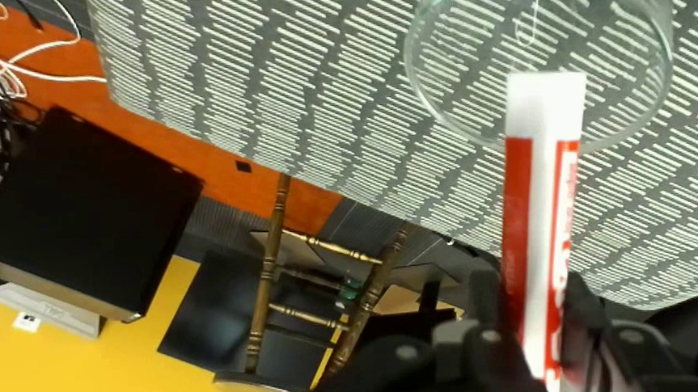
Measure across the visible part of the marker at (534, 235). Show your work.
Actual size ≈ 1.6 cm
Opposite edges: (504, 233), (569, 238)
Apparent size = √((569 - 504)² + (238 - 233)²) = 65 px
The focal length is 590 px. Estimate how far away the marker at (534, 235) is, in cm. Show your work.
Distance = focal length × actual size / apparent size = 590 × 1.6 / 65 = 14.5 cm
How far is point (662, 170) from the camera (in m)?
0.339
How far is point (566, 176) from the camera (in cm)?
13.7
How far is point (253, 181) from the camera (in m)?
1.811
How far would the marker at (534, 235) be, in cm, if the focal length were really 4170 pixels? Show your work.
Distance = focal length × actual size / apparent size = 4170 × 1.6 / 65 = 102.6 cm
